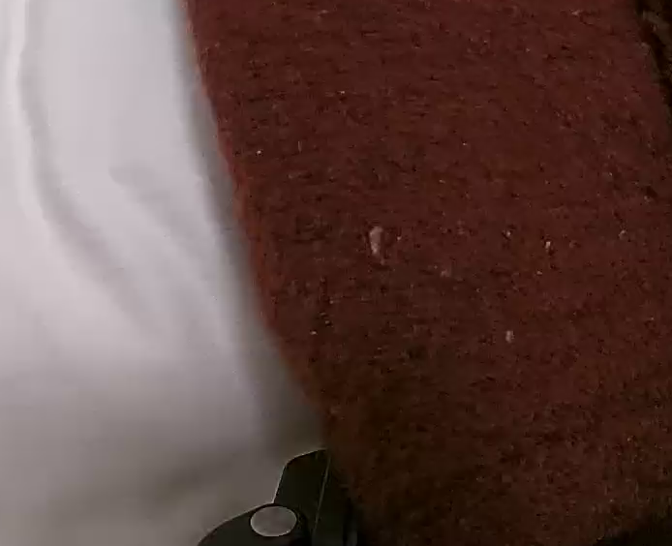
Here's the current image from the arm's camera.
Roughly how far is the dark red knitted sweater located at 499,180 from the point at 571,0 in the actual scene? -> about 1.7 inches
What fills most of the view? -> fuzzy dark red and smooth white fabric
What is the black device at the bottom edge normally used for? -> gripping objects
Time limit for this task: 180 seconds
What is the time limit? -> The time limit is 180 seconds.
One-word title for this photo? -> Textiles
